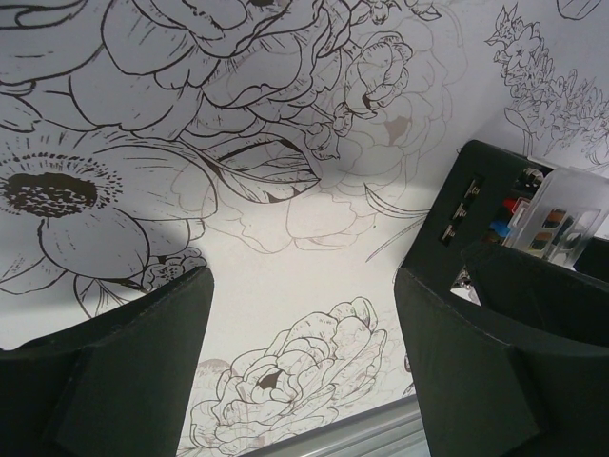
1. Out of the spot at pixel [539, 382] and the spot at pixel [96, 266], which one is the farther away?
The spot at pixel [96, 266]
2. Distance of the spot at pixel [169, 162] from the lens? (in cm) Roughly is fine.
Approx. 12 cm
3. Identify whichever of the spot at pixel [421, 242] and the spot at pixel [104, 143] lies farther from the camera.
The spot at pixel [421, 242]
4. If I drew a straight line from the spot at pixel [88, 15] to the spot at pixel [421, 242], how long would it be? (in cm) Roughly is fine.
Approx. 17 cm
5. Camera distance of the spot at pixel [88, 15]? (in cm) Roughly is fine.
Approx. 9 cm
